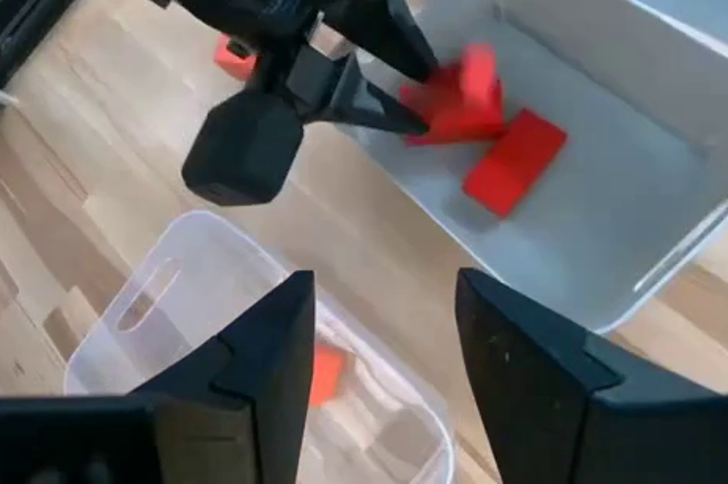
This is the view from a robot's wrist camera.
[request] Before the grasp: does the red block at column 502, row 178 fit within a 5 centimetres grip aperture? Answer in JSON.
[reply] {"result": true}
